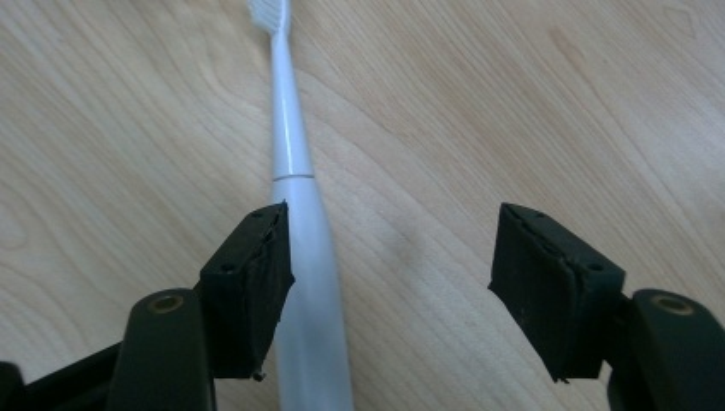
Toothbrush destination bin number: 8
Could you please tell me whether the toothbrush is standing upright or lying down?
Lying down

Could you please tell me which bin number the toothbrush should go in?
Bin 8

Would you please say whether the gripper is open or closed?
The gripper is open.

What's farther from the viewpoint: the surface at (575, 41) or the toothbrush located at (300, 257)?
The surface at (575, 41) is the farther one.

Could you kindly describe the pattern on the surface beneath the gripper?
The surface has a light wood-grain pattern.

